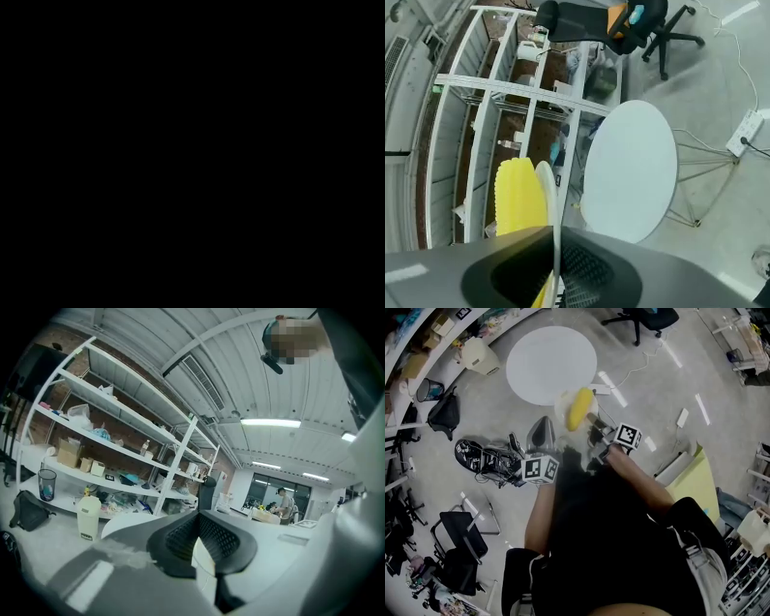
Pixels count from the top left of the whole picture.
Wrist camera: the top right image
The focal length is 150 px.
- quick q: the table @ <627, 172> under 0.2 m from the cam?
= No.
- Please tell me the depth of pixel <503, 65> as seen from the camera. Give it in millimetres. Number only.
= 1343
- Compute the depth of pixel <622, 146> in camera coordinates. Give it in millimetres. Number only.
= 484
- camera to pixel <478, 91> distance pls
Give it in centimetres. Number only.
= 151.3
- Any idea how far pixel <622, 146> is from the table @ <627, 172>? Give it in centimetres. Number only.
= 9.4
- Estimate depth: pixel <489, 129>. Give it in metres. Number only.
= 1.338
